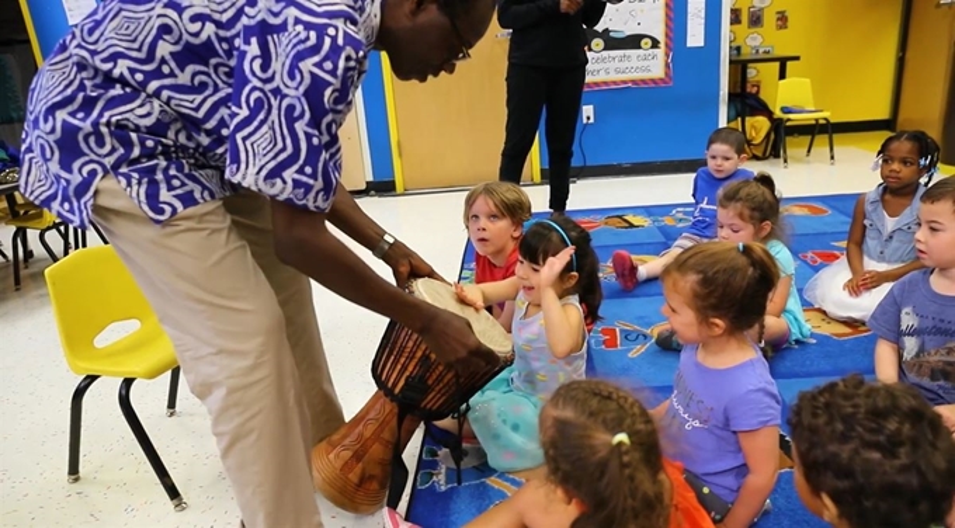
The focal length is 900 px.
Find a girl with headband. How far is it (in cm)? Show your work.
Pixel: (535, 337)
Edge pixels: (496, 466), (569, 219)
Size in the image = √((569 − 496)² + (466 − 219)²) = 258 px
Real size ≈ 57.2 cm
Distance = focal length × real size ÷ size in the image = 900 × 57.2 ÷ 258 = 199.5 cm
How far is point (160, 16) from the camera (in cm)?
138.4
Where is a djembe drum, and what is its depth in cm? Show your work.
Pixel: (402, 407)
Edge pixels: (332, 500), (472, 309)
Size in the image = √((472 − 332)² + (500 − 309)²) = 237 px
Real size ≈ 48.8 cm
Distance = focal length × real size ÷ size in the image = 900 × 48.8 ÷ 237 = 185.3 cm
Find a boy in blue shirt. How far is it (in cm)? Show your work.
Pixel: (704, 207)
Edge pixels: (628, 291), (745, 136)
Size in the image = √((745 − 628)² + (291 − 136)²) = 194 px
Real size ≈ 65.3 cm
Distance = focal length × real size ÷ size in the image = 900 × 65.3 ÷ 194 = 302.9 cm
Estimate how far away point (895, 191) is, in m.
2.51
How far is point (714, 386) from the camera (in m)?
1.68
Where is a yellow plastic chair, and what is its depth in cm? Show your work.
Pixel: (125, 358)
Edge pixels: (83, 249), (176, 510)
Size in the image = √((176 − 83)² + (510 − 249)²) = 277 px
Real size ≈ 62.3 cm
Distance = focal length × real size ÷ size in the image = 900 × 62.3 ÷ 277 = 202.4 cm
